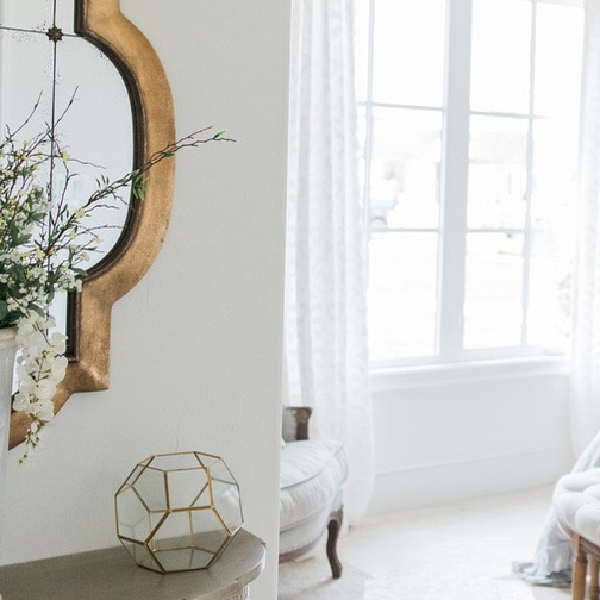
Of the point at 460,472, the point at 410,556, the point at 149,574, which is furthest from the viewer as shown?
the point at 460,472

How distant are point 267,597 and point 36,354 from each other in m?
0.80

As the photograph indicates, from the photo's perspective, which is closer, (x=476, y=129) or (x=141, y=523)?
(x=141, y=523)

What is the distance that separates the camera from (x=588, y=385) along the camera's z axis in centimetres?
490

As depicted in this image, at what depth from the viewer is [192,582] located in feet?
5.14

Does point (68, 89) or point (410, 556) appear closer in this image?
point (68, 89)

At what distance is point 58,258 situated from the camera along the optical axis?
168 cm

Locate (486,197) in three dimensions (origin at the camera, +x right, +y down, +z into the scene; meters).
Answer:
(0.91, -0.50, 4.77)

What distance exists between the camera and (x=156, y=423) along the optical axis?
1814 mm

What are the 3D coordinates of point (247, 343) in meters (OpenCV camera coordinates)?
(-0.10, 0.08, 1.89)

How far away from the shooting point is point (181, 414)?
184 cm

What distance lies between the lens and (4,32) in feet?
5.21

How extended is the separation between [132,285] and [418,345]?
9.96 feet

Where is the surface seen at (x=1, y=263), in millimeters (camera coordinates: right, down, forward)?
(-433, -53, 1408)

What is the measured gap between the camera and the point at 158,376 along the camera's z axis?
1808 mm

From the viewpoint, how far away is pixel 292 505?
10.5 ft

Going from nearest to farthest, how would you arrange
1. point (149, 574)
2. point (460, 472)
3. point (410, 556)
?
point (149, 574)
point (410, 556)
point (460, 472)

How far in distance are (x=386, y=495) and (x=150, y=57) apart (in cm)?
310

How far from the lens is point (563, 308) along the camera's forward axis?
5.04 metres

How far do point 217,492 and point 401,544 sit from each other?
2.45 metres

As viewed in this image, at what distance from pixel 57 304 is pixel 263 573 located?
70 cm

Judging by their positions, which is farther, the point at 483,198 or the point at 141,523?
the point at 483,198

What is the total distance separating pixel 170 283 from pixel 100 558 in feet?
1.66
